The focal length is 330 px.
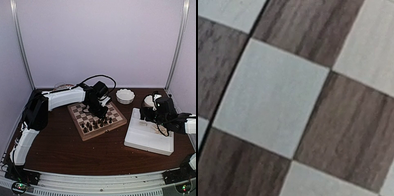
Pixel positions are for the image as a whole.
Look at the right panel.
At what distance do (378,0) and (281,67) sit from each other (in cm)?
3.9

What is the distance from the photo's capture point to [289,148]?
0.338 ft

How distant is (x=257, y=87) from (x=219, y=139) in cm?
2.0

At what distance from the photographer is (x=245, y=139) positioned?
4.11 inches

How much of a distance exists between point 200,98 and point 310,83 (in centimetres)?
3.6

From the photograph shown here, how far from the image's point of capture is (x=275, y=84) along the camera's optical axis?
106mm

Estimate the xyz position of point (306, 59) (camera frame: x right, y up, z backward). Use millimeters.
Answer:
(3, 12, -107)

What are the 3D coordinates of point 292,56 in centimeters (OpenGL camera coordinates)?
(-0.1, 1.3, -10.7)

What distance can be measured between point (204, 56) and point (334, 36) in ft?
0.14

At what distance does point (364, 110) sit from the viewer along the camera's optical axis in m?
0.10

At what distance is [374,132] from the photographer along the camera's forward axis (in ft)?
0.34

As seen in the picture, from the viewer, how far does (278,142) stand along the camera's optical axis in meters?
0.10

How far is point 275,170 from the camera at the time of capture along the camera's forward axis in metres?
0.10

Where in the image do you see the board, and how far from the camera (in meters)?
[289, 99], 0.105 meters

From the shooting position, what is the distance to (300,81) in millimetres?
106
